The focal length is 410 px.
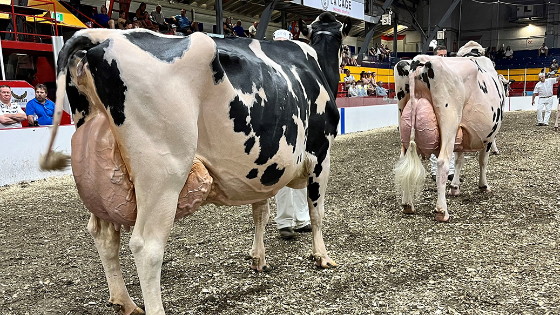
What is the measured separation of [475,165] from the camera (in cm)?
704

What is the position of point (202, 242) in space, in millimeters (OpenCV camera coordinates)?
(-730, 804, 3890)

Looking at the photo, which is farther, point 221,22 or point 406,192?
point 221,22

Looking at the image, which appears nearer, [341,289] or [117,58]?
[117,58]

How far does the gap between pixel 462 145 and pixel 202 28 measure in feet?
47.4

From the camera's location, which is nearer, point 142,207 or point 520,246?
point 142,207

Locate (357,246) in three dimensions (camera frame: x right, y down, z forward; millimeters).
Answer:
(703, 799, 3667)

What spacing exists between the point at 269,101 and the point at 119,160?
894 millimetres

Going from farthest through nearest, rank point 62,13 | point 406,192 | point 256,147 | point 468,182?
point 62,13
point 468,182
point 406,192
point 256,147

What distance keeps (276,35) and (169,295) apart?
2557mm

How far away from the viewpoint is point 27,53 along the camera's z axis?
33.0 feet

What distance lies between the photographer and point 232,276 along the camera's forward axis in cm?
314

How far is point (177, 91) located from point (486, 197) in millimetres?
4364

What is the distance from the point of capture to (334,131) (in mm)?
3124

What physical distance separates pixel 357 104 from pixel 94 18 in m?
8.46

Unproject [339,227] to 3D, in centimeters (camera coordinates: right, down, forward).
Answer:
(61, 72, 419)

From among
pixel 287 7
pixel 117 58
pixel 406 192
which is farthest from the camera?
pixel 287 7

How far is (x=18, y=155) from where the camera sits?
661 cm

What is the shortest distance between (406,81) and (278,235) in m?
2.17

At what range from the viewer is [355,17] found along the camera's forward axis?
1726 centimetres

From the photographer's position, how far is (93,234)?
2377 millimetres

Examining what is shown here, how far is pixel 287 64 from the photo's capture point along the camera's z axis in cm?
285

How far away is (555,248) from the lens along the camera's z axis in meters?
3.44
